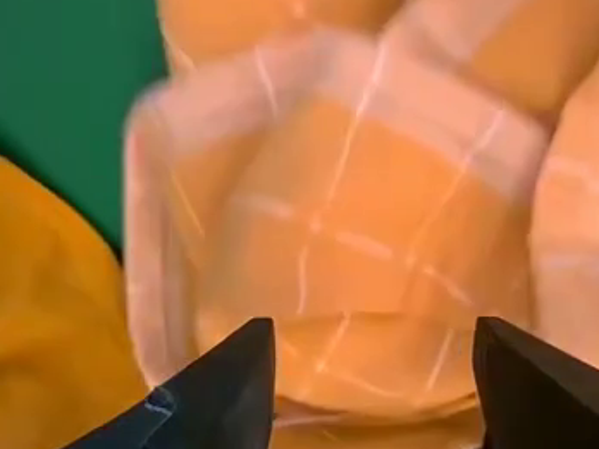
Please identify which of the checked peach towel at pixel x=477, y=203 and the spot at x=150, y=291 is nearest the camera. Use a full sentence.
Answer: From the camera's viewpoint, the closer of the checked peach towel at pixel x=477, y=203 and the spot at x=150, y=291 is the checked peach towel at pixel x=477, y=203.
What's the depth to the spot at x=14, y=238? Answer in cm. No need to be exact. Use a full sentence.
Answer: The spot at x=14, y=238 has a depth from the camera of 20 centimeters.
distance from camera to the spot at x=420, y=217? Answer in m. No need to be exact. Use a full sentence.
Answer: Looking through the camera, the spot at x=420, y=217 is about 0.15 meters away.
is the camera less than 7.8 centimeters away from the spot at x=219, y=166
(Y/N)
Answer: N
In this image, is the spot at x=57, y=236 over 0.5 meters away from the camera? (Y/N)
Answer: N
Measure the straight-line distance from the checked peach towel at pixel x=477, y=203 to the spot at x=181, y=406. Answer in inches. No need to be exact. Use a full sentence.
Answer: Between the checked peach towel at pixel x=477, y=203 and the spot at x=181, y=406, the distance is 4 inches.
